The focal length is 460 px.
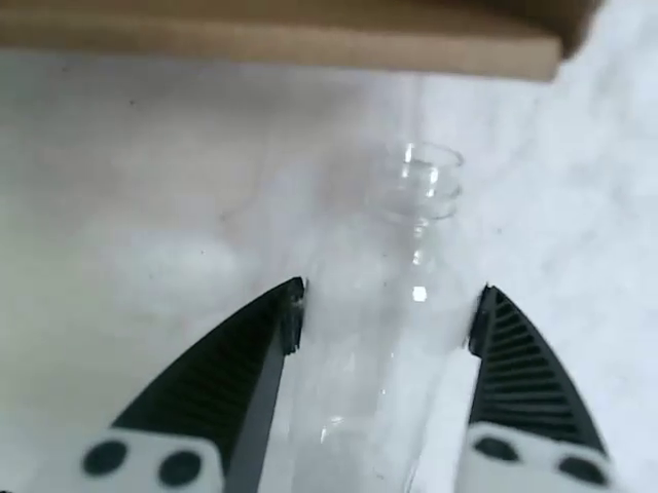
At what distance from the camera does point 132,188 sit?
131 mm

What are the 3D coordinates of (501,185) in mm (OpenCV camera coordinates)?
(45, -17, 128)

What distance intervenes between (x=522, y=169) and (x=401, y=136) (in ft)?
0.113

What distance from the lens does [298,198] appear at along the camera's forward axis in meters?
0.132

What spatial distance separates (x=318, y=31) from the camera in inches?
2.45

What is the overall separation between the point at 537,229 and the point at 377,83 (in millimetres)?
62

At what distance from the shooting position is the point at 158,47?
65mm

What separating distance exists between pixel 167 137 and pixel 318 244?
0.051 metres

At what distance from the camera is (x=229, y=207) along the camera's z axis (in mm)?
134

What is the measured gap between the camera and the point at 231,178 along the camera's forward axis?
0.424 ft

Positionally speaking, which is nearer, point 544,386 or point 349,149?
point 544,386

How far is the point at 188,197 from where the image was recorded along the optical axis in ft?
0.434

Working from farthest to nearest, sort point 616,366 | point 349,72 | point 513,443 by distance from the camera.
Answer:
point 616,366, point 349,72, point 513,443

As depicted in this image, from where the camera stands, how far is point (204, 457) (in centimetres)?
7.4

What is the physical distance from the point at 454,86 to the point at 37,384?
6.86 inches

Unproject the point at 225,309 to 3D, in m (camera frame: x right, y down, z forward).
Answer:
(-0.037, 0.020, 0.151)

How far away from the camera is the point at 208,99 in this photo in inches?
4.69

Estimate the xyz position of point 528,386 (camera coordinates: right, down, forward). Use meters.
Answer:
(0.038, 0.028, 0.093)

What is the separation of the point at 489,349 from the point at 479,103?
6.1cm

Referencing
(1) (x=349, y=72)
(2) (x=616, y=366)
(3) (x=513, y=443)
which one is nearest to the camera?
(3) (x=513, y=443)

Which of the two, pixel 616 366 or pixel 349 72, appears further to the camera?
pixel 616 366

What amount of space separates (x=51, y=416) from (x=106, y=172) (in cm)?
10.8

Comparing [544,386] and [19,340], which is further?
[19,340]
